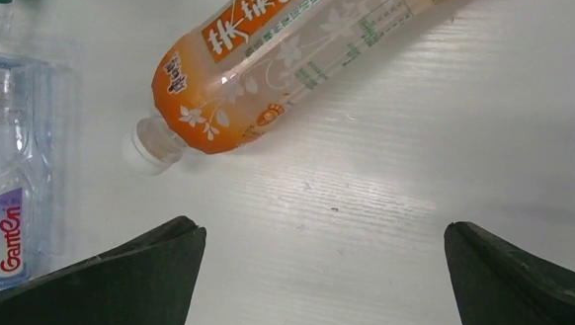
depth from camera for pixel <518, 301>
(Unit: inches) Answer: About 3 inches from the camera.
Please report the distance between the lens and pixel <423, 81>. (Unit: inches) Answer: Close to 9 inches.
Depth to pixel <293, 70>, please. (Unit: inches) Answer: 8 inches.
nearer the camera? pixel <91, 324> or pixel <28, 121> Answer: Going with pixel <91, 324>.
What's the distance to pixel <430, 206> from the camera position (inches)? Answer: The depth is 9 inches.
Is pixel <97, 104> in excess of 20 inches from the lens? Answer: no
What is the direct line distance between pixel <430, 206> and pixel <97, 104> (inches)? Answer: About 9 inches.
